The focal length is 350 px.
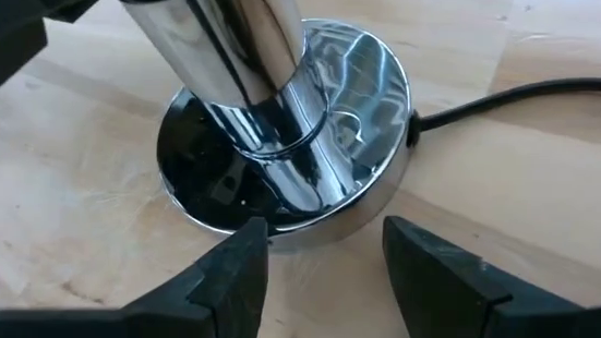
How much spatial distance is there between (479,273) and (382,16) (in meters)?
0.126

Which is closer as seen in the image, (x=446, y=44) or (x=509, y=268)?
(x=509, y=268)

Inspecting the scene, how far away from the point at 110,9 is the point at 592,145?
0.255 m

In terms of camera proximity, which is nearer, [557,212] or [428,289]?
[428,289]

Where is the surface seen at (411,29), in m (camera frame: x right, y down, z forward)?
(0.047, -0.058, 0.150)

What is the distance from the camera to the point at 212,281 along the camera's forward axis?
0.066 meters

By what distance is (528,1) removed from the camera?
0.471ft

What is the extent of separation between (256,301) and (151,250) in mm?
66

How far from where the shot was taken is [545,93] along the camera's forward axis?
0.121 meters

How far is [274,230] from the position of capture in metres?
0.109

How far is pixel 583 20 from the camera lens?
13.3 cm

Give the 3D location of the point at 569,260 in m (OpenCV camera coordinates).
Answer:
(0.074, 0.025, 0.096)

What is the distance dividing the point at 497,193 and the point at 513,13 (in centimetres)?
8.0

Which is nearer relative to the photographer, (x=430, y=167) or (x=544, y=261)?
(x=544, y=261)

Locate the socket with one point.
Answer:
(284, 142)

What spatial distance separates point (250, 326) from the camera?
0.262ft

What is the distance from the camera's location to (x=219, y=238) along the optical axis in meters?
0.128

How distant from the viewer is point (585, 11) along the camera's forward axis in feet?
0.441
